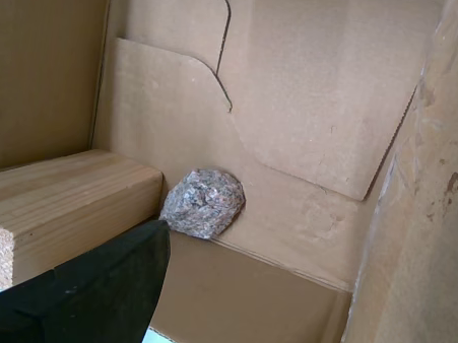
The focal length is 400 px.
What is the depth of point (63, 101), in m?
0.276
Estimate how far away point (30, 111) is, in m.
0.254
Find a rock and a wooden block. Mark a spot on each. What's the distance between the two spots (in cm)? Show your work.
Rock: pixel (203, 205), depth ≈ 26.4 cm
Wooden block: pixel (18, 221), depth ≈ 19.5 cm
Difference across the image ≈ 7.9 cm
Depth difference = 26.4 - 19.5 = 6.9 cm
Total distance = sqrt(difference across the image^2 + depth difference^2) = sqrt(7.9^2 + 6.9^2) = 10.5 cm
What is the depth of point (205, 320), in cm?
21.5
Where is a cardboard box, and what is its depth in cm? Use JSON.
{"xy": [255, 51], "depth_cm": 25.7}
